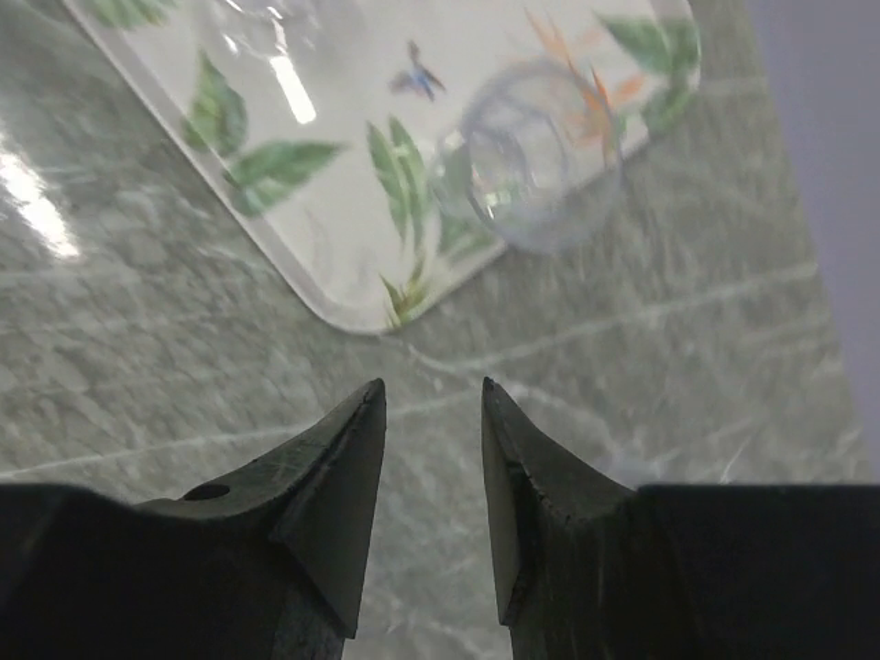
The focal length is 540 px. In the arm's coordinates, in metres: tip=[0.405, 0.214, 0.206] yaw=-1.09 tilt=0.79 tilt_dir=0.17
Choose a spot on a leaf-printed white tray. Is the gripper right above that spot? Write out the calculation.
Leaf-printed white tray: at (312, 140)
Going straight down, the gripper lands at: (355, 318)
Offset right in the picture ≈ -0.022 m
Offset up in the picture ≈ 0.103 m
Picture right, in the arm's axes = (cos(yaw), sin(yaw)) = (cos(-1.09), sin(-1.09)) = (0.462, -0.887)
Picture up, in the arm's axes = (-sin(yaw), cos(yaw)) = (0.887, 0.462)
Move = offset right × picture right + offset up × picture up = -0.022 × (0.462, -0.887) + 0.103 × (0.887, 0.462) = (0.081, 0.067) m
Goal = tip + move = (0.405, 0.214) + (0.081, 0.067) = (0.486, 0.281) m
Length of the move = √(0.081² + 0.067²) = 0.105 m
Lined up (within 0.02 m)? 0.105 ≥ 0.02, so no
